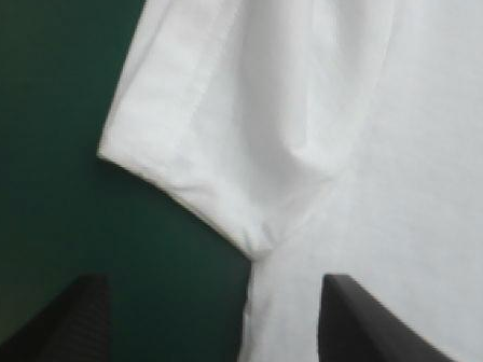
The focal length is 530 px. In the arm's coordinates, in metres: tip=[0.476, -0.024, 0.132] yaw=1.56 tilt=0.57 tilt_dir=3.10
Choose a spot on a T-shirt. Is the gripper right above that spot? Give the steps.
T-shirt: at (344, 100)
Where the gripper would land: (214, 304)
Gap right in the image ≈ 0.044 m
Gap up in the image ≈ 0.064 m
Image right, in the arm's axes = (cos(yaw), sin(yaw)) = (cos(1.56), sin(1.56)) = (0.011, 1.000)
Image up, in the arm's axes = (-sin(yaw), cos(yaw)) = (-1.000, 0.011)
Move = gap right · image right + gap up · image up = 0.044 · (0.011, 1.000) + 0.064 · (-1.000, 0.011) = (-0.064, 0.045) m
Target = tip + move = (0.476, -0.024) + (-0.064, 0.045) = (0.412, 0.021) m
Length of the move = √((-0.064)² + 0.045²) = 0.078 m
Lined up (within 0.02 m)? 0.078 ≥ 0.02, so no
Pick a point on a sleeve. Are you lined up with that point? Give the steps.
Sleeve: at (239, 107)
Where the gripper would land: (214, 304)
Gap right in the image ≈ 0.010 m
Gap up in the image ≈ 0.063 m
Image right, in the arm's axes = (cos(yaw), sin(yaw)) = (cos(1.56), sin(1.56)) = (0.011, 1.000)
Image up, in the arm's axes = (-sin(yaw), cos(yaw)) = (-1.000, 0.011)
Move = gap right · image right + gap up · image up = 0.010 · (0.011, 1.000) + 0.063 · (-1.000, 0.011) = (-0.063, 0.011) m
Target = tip + move = (0.476, -0.024) + (-0.063, 0.011) = (0.413, -0.013) m
Length of the move = √((-0.063)² + 0.011²) = 0.064 m
Lined up (within 0.02 m)? 0.064 ≥ 0.02, so no
